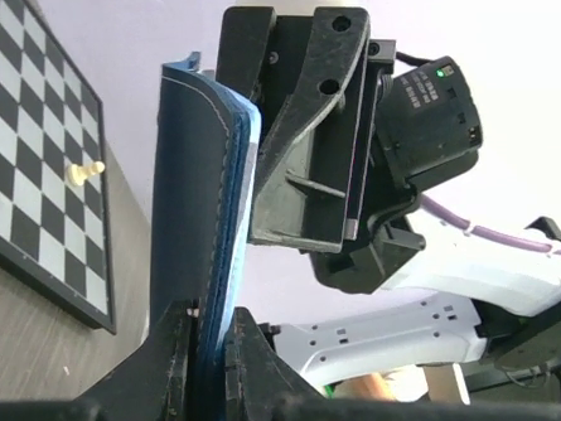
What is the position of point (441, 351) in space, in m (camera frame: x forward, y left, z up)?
(0.526, -0.150, -0.133)

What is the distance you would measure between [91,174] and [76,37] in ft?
0.81

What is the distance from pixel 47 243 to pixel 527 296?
0.40m

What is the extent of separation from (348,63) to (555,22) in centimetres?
62.9

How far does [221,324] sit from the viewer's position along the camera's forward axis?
0.11 m

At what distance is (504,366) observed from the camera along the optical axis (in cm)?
53.4

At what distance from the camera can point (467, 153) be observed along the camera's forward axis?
324 millimetres

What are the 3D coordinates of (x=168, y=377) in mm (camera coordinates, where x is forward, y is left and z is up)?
(88, 19, -28)

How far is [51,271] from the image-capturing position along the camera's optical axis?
41.4 cm

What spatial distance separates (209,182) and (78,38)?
61.7cm

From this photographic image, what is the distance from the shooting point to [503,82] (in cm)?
76.7

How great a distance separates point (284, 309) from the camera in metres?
0.90

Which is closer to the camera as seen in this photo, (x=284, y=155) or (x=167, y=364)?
(x=167, y=364)

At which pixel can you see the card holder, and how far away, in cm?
(189, 193), 14.3 cm

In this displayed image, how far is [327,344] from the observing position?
0.53 metres

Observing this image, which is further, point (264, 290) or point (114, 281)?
point (264, 290)

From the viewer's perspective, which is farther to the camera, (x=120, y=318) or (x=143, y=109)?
(x=143, y=109)

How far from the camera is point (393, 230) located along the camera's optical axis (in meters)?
0.38
